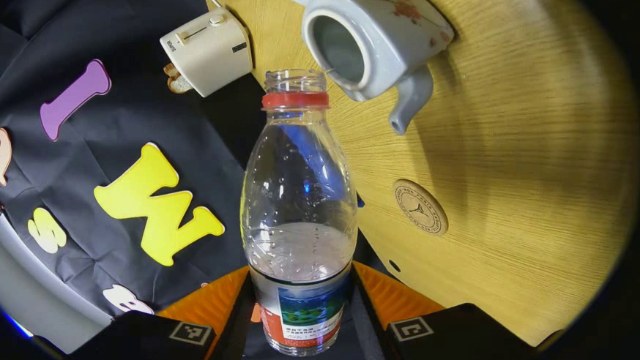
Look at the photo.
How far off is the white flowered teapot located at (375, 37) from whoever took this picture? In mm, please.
77 millimetres.

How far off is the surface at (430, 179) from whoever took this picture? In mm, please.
231 millimetres.

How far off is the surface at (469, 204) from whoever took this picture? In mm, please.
195 millimetres.

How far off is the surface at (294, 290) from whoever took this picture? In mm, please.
97 millimetres.

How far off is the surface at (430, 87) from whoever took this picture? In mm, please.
108 millimetres.

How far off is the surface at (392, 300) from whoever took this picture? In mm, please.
92 millimetres.

